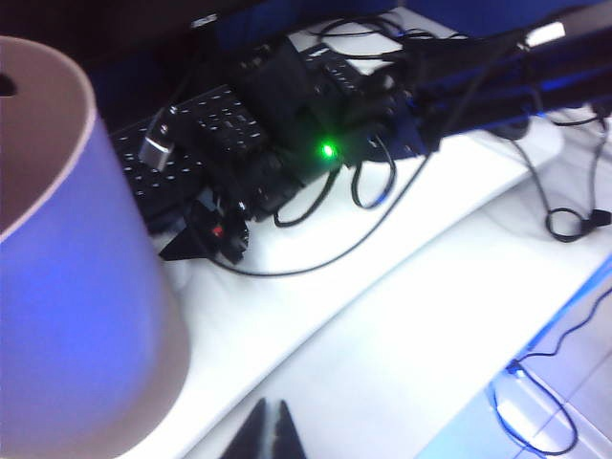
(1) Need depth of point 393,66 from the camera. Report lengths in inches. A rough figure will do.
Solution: 13 inches
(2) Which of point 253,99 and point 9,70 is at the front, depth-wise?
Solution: Point 9,70
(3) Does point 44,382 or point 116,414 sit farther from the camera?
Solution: Point 116,414
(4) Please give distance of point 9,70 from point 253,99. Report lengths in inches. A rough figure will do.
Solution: 6 inches
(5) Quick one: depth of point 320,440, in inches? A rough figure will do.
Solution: 16 inches
